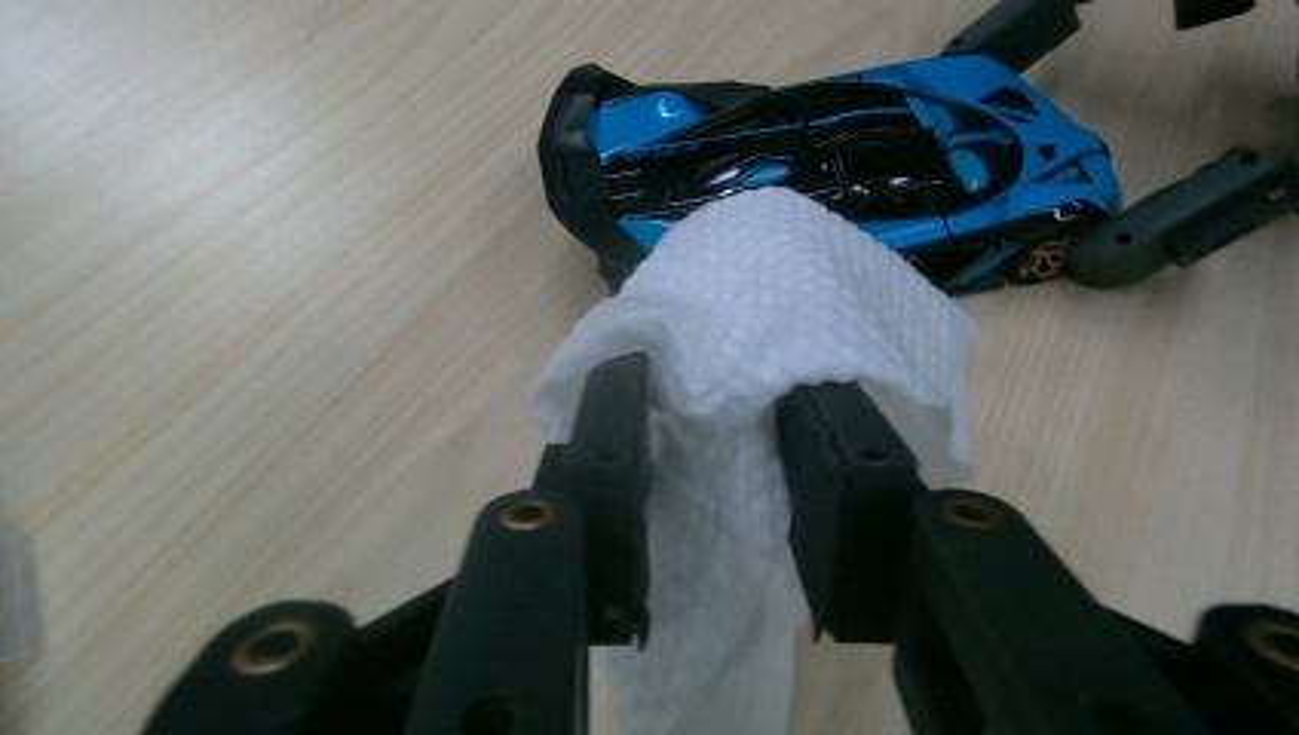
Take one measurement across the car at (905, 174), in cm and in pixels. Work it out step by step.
Physical span: about 14.7 cm
Edge pixels: (543, 174), (1113, 174)
Span in pixels = 1113 - 543 = 570 px
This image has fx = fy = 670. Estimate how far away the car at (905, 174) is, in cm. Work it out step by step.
Depth = focal length * physical span / span in pixels = 670 * 14.7 / 570 = 17.3 cm
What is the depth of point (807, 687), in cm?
12.8
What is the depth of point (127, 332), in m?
0.166
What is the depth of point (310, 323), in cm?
16.9
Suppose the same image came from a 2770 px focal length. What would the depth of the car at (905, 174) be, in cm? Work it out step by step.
Depth = focal length * physical span / span in pixels = 2770 * 14.7 / 570 = 71.4 cm
